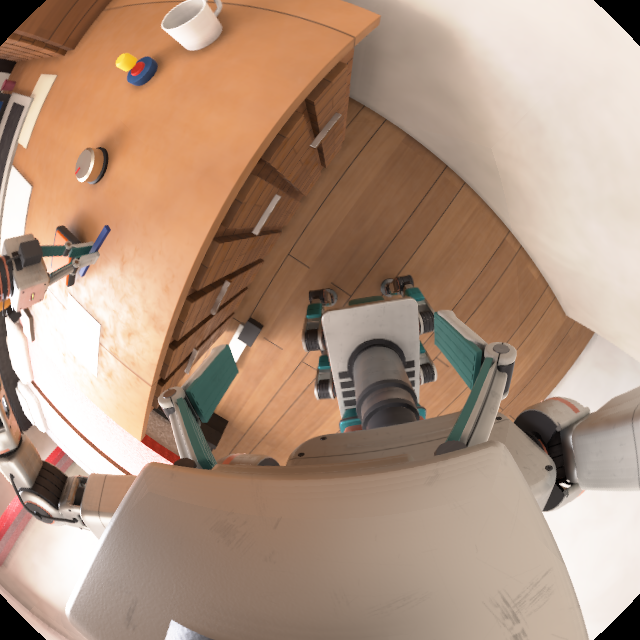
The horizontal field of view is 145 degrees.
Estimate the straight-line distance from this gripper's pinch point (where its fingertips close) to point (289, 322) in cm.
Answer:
122.8

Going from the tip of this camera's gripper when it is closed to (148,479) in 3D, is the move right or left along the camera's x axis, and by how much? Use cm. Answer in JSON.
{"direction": "left", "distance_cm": 5.3}

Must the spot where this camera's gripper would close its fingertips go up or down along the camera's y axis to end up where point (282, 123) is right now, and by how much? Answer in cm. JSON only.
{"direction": "up", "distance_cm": 35.9}

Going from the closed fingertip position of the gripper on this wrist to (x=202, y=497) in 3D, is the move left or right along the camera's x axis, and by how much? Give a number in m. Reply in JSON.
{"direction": "left", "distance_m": 0.034}

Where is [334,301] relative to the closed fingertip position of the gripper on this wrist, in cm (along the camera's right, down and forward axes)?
(6.7, -11.2, 113.4)

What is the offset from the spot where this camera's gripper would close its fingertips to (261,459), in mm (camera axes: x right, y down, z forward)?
(-99, 202, 177)

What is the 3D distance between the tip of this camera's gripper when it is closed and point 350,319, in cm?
60.2

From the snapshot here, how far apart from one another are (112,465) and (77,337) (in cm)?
168.9

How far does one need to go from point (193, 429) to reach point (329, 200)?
4.024 feet

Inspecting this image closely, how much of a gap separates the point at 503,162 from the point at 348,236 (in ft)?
2.637

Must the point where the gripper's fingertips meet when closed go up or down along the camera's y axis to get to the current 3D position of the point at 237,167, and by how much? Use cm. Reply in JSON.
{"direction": "up", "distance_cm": 27.4}

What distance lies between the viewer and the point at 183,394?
12.1 centimetres

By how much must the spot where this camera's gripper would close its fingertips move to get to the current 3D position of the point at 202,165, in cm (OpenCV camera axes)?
(-21.5, -29.0, 18.6)

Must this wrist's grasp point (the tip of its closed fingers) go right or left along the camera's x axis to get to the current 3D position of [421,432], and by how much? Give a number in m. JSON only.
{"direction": "right", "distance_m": 0.165}

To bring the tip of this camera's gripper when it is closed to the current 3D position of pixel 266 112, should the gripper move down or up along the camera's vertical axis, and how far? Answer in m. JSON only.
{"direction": "up", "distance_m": 0.366}

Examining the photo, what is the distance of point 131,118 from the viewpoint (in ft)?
1.012

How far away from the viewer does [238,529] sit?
35mm

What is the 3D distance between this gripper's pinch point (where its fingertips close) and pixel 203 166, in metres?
0.404

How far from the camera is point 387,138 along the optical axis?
3.280 ft

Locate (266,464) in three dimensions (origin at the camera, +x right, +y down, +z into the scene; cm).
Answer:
(-8.7, 23.4, 35.9)
